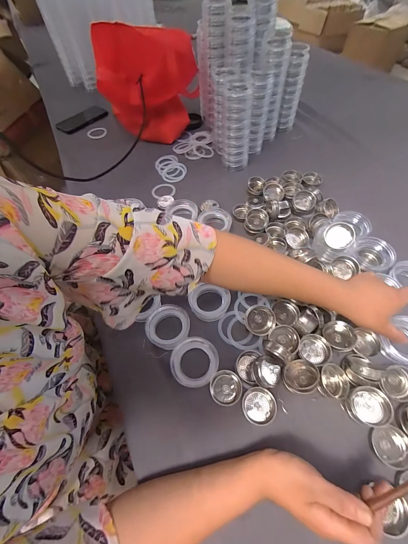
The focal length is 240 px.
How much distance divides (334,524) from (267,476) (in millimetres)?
64

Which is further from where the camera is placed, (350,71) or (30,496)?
(350,71)

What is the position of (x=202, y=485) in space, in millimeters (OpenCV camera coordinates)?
(-1, 232, 259)

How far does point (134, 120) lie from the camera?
655 millimetres

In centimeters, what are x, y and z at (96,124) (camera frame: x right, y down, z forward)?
(-36.7, -50.0, 81.2)

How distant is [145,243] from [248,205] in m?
0.362

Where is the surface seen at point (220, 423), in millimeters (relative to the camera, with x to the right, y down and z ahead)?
(23, 211, 333)

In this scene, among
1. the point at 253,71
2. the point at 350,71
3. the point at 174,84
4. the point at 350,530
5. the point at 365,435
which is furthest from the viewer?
the point at 350,71

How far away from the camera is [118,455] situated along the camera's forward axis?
1.278 ft

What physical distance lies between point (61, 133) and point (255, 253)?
33.39 inches

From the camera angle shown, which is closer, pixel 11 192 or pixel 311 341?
pixel 11 192

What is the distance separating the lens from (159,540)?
0.231 meters

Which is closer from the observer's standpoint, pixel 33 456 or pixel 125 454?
pixel 33 456

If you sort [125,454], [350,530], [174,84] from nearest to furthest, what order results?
[350,530]
[125,454]
[174,84]

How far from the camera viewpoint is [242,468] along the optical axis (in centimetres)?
26.6

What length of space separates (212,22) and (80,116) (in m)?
0.578

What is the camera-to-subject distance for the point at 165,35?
1.919 feet

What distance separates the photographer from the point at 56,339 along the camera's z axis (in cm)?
26.2

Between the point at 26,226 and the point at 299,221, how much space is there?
0.477 m

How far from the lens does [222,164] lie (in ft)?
2.149

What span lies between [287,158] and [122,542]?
0.834 meters

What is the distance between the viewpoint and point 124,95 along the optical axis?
1.965 feet

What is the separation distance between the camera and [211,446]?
0.318m
